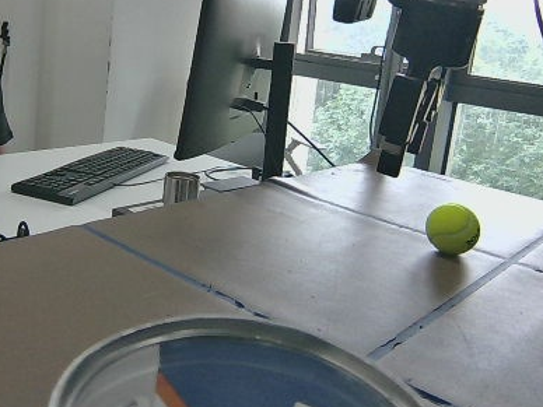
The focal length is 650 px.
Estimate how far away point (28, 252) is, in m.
0.729
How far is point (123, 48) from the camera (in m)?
2.570
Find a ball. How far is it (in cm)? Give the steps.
Pixel: (454, 225)
Opposite edges: (452, 203), (452, 253)
Span in the image = 253 - 203 = 50 px
True span ≈ 6.6 cm
Depth = focal length × true span / span in the image = 650 × 6.6 / 50 = 85.8 cm
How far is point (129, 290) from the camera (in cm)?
66.1
